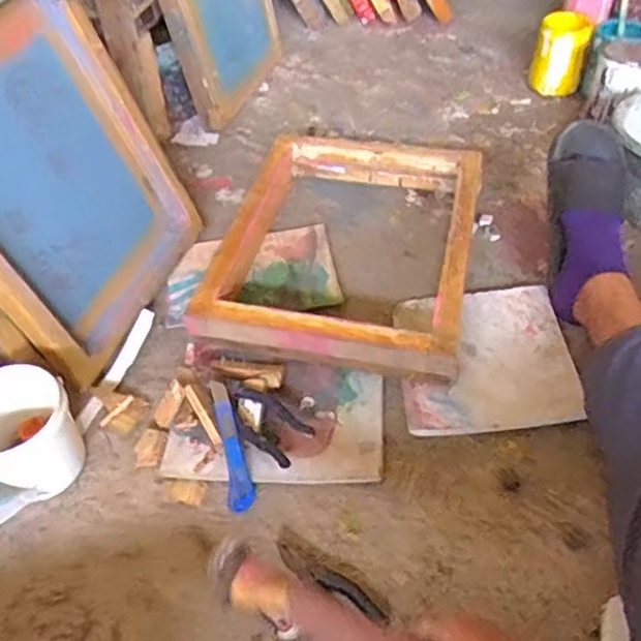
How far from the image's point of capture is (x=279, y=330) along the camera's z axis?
0.86m

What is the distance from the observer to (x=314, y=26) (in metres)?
1.50

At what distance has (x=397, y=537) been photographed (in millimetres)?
758

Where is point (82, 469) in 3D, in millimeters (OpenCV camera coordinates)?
(-290, 182, 812)

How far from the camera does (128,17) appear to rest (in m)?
1.06

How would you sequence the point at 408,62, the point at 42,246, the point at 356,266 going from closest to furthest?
the point at 42,246 → the point at 356,266 → the point at 408,62

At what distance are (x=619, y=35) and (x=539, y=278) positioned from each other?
52.9cm

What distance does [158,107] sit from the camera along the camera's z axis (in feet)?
3.91

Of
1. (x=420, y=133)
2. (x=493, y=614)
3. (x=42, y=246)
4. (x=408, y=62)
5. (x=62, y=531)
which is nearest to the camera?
(x=493, y=614)

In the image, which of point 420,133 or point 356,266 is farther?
point 420,133

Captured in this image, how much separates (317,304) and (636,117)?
584 millimetres

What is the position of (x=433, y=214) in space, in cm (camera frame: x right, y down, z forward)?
(18.9, -17.7, 111.2)

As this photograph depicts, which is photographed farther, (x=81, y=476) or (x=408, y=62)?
(x=408, y=62)

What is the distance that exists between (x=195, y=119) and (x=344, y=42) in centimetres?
39.5

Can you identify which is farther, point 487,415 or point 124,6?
point 124,6

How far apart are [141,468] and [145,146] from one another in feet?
1.50

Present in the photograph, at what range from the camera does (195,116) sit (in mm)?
1255

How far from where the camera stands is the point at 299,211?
113.9 centimetres

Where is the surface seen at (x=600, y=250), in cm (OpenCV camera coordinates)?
(39.7, -9.9, 94.7)

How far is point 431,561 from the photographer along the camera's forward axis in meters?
0.74

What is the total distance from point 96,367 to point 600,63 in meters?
0.96

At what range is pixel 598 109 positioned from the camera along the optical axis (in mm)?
1195

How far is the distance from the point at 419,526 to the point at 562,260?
1.517ft
